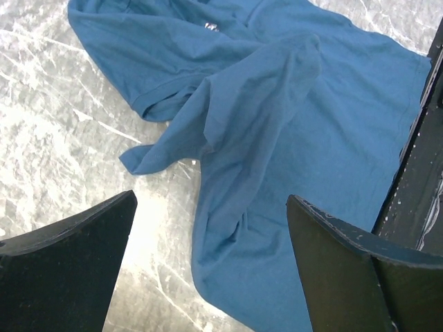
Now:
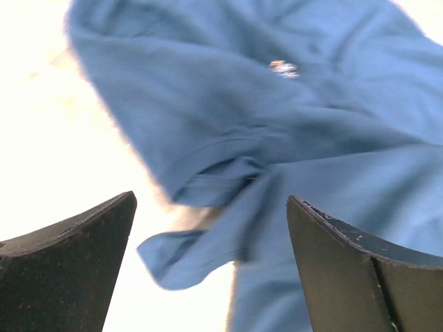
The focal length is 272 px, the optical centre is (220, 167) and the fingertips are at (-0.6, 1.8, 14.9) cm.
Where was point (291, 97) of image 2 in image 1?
[213, 39]
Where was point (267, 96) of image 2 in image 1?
[199, 42]
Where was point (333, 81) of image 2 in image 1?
[242, 30]
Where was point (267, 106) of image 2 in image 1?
[199, 48]
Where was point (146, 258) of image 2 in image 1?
[125, 161]
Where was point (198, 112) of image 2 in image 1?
[157, 60]
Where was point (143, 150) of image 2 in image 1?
[121, 89]
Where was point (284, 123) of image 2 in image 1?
[211, 57]
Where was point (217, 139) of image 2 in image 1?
[171, 78]
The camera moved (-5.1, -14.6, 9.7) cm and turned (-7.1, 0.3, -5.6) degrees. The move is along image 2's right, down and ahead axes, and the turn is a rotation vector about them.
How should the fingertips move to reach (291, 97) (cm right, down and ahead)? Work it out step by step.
Match in image 1: (213, 39)
Lens distortion: small
Corrected for the turn = (213, 39) rotated by (7.1, -0.3, 5.6) degrees = (226, -5)
Disparity in y = -5 - 97 = -102 px
Pixels from centre = -5 - 167 = -172 px
Depth = (focal length · move down - pixels from centre · move ahead) / disparity = (272 · (-14.6) - (-172) · 9.7) / (-102) = (-3971.2 - (-1668.4)) / (-102) = -2302.8 / (-102) = 22.6 cm
Right of the camera = (x - centre x) · depth / focal length = (291 - 220) · 22.6 / 272 = 5.9 cm
Down from the camera = (y - centre y) · depth / focal length = (97 - 167) · 22.6 / 272 = -5.8 cm
Offset = (right, down, depth) - fingertips = (5.9, -5.8, 22.6) - (-0.6, 1.8, 14.9) = (6.5, -7.6, 7.7) cm
Between the fingers? no
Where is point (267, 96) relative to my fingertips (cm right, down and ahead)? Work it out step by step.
Match in image 1: (199, 42)
Lens distortion: small
Corrected for the turn = (199, 42) rotated by (7.1, -0.3, 5.6) degrees = (211, -3)
Disparity in y = -3 - 96 = -99 px
Pixels from centre = -3 - 167 = -170 px
Depth = (focal length · move down - pixels from centre · move ahead) / disparity = (272 · (-14.6) - (-170) · 9.7) / (-99) = (-3971.2 - (-1649)) / (-99) = -2322.2 / (-99) = 23.5 cm
Right of the camera = (x - centre x) · depth / focal length = (267 - 220) · 23.5 / 272 = 4.1 cm
Down from the camera = (y - centre y) · depth / focal length = (96 - 167) · 23.5 / 272 = -6.1 cm
Offset = (right, down, depth) - fingertips = (4.1, -6.1, 23.5) - (-0.6, 1.8, 14.9) = (4.7, -7.9, 8.6) cm
Between the fingers? no
